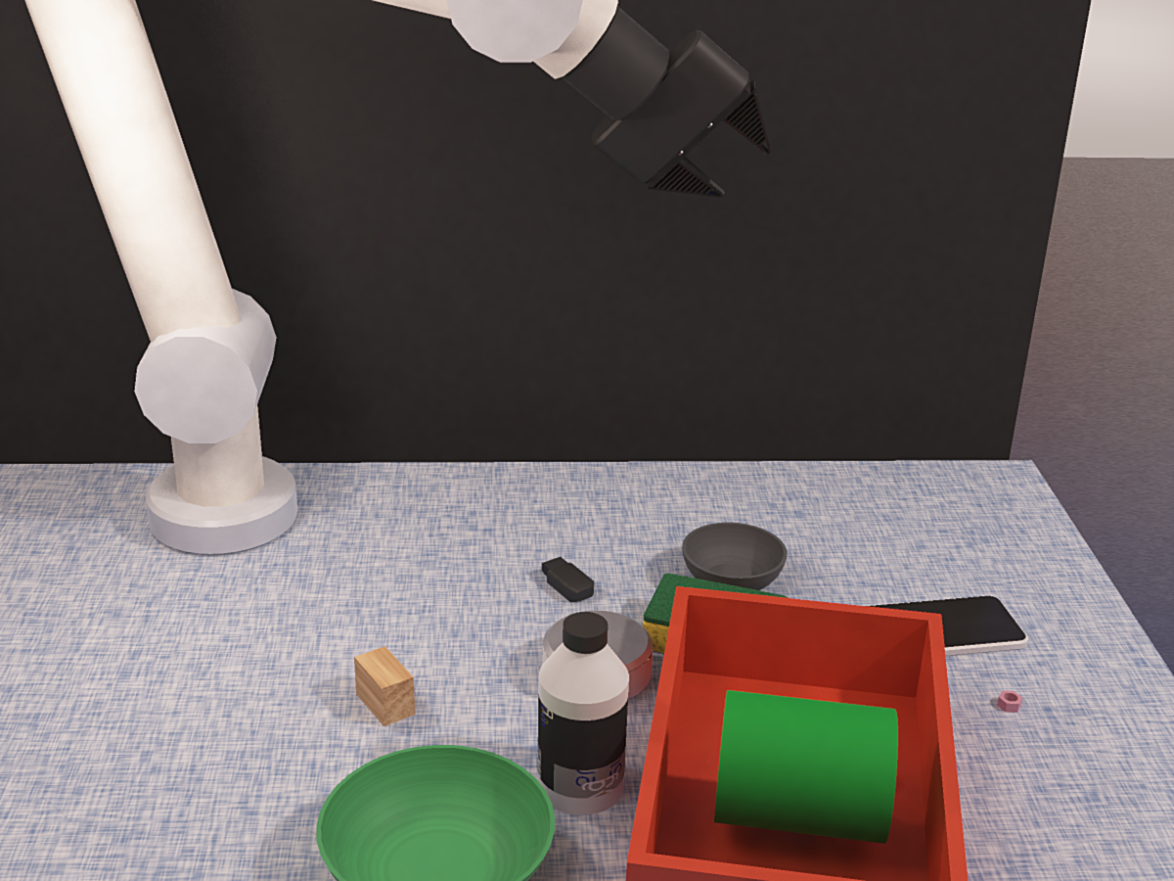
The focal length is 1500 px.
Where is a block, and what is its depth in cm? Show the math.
Location: (384, 685)
Edge pixels: (372, 651), (397, 720)
Apparent span = √((397 − 372)² + (720 − 651)²) = 73 px
Actual span ≈ 5.5 cm
Depth = focal length × actual span ÷ apparent span = 1500 × 5.5 ÷ 73 = 113.0 cm
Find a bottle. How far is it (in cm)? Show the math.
Location: (582, 718)
Edge pixels: (538, 711), (626, 715)
Apparent span = √((626 − 538)² + (715 − 711)²) = 88 px
Actual span ≈ 5.9 cm
Depth = focal length × actual span ÷ apparent span = 1500 × 5.9 ÷ 88 = 100.6 cm
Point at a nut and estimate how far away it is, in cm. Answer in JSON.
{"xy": [1010, 701], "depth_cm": 114.0}
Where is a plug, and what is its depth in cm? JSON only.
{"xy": [567, 579], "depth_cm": 126.0}
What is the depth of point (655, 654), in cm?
119.6
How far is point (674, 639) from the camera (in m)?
1.086
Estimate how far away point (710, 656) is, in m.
1.161
